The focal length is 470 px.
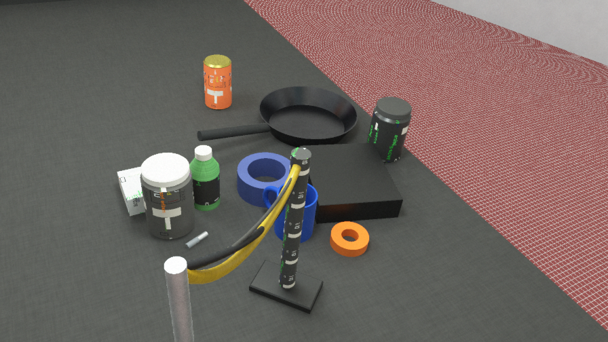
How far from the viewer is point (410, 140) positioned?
2451 millimetres

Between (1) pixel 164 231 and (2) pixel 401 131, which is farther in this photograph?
(2) pixel 401 131

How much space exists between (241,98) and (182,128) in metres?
0.198

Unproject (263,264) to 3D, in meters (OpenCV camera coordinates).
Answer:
(-0.068, 0.157, 0.790)

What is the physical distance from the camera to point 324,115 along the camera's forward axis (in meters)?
1.196

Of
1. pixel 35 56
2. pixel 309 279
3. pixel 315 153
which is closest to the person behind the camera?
pixel 309 279

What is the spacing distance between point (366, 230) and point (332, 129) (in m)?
0.352

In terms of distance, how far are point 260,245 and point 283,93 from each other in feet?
1.618

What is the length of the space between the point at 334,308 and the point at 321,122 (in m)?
0.538

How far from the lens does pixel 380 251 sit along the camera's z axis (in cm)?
85.7

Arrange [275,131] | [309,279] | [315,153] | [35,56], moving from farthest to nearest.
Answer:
[35,56] → [275,131] → [315,153] → [309,279]

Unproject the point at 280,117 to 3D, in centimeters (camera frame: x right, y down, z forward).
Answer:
(-5.8, -13.4, 117.2)

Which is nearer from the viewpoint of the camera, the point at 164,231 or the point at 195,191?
the point at 164,231

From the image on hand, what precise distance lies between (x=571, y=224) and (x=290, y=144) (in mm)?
1572

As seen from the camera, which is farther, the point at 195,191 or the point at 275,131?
the point at 275,131

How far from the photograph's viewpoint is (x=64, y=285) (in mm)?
740

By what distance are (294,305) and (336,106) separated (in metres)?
0.605

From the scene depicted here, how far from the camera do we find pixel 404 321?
0.745 m

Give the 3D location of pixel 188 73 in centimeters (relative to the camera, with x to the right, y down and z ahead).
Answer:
(-32.2, -27.1, 130.9)

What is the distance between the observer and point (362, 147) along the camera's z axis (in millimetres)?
1023

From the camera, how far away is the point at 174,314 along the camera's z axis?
37.4cm

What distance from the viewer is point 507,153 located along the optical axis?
2.445 m

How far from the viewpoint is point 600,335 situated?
759 millimetres
